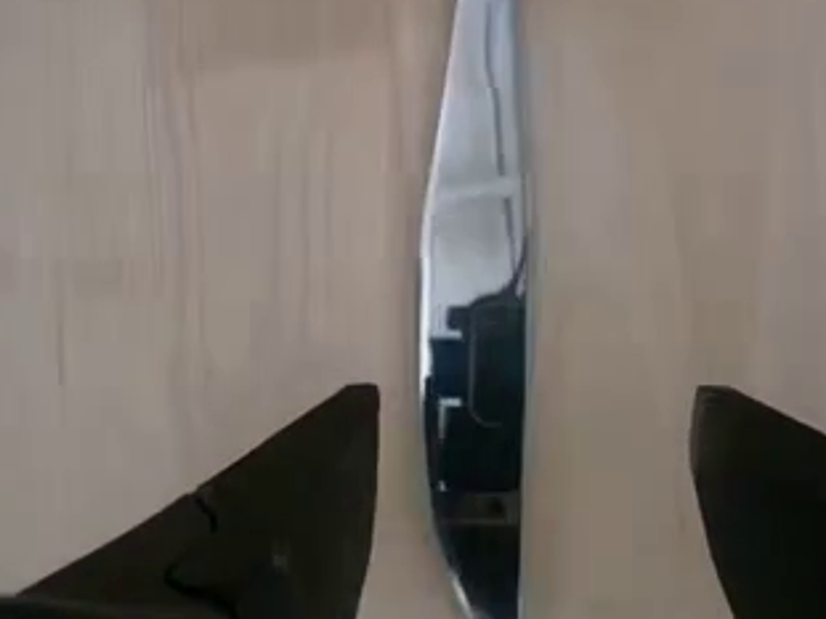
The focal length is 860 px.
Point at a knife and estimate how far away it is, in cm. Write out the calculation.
Pixel: (476, 232)
Opposite edges: (426, 216), (529, 216)
Span in pixels = 529 - 426 = 103 px
Physical span ≈ 1.8 cm
Depth = focal length · physical span / span in pixels = 860 · 1.8 / 103 = 15.0 cm
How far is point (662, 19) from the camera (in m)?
0.156
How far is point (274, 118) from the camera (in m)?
0.159
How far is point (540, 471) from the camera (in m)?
0.148
